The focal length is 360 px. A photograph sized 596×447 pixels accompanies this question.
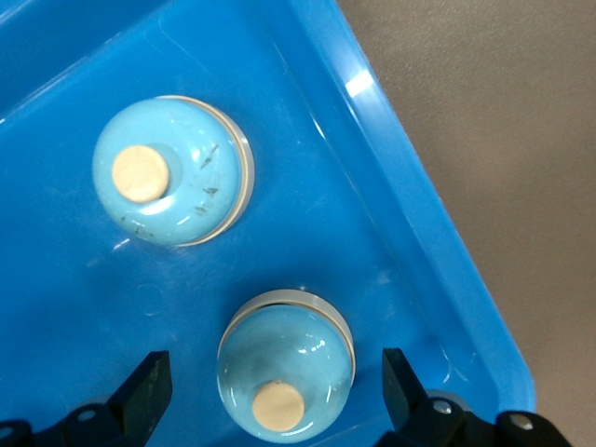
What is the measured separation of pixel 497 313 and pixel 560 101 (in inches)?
3.78

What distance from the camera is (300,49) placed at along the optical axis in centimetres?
13.8

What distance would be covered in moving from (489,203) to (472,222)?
1.1 centimetres

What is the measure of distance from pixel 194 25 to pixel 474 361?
0.186 meters

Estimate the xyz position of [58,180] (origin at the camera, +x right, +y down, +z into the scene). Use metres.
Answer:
(-0.116, -0.021, 0.171)

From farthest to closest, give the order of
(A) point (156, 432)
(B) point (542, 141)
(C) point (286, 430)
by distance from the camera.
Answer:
(A) point (156, 432) > (B) point (542, 141) > (C) point (286, 430)

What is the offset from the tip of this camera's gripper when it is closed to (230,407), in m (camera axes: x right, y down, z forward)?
(-0.018, 0.016, -0.016)

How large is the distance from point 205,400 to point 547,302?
175 mm

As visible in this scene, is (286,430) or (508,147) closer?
(286,430)

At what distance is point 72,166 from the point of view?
0.169m

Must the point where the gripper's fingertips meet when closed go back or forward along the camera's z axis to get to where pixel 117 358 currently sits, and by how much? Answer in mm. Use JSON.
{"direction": "forward", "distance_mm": 20}

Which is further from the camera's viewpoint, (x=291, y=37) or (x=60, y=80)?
(x=60, y=80)

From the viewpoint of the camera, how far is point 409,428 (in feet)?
0.301

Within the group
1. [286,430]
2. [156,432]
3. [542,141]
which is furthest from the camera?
[156,432]

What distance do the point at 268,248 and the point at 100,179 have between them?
76 millimetres

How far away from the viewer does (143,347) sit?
0.182 meters

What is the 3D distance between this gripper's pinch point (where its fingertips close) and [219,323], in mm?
34

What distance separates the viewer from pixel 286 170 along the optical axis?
16.4 centimetres

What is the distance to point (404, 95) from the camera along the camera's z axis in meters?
0.158

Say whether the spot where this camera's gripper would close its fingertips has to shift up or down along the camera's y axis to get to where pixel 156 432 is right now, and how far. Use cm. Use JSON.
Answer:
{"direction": "down", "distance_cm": 5.0}

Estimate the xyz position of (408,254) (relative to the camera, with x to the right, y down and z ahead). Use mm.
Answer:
(45, 12, 150)

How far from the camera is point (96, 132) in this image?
0.166 m

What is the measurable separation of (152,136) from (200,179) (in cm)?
2.3

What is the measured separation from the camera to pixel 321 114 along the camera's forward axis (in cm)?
15.3

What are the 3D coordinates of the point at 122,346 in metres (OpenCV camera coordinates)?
(-0.090, 0.062, 0.182)

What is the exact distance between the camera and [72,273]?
0.178 metres
